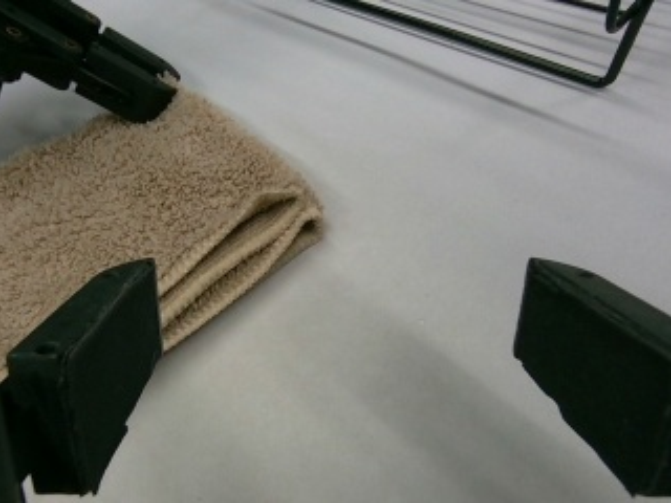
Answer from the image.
The range from the camera to the spot at 462,110 is 20.4 centimeters.
Measured in 3D, the distance from the folded tan towel at 116,198 to the spot at 298,223 is 8.1 centimeters.
Measured from the camera, the folded tan towel at 116,198 is 18.4 centimeters away.
The straight-line distance between the spot at 470,374 and the spot at 529,74 is 14.3 centimeters.
From the camera, the spot at 529,74 is more distant than the spot at 537,378 by 11.7 centimeters.
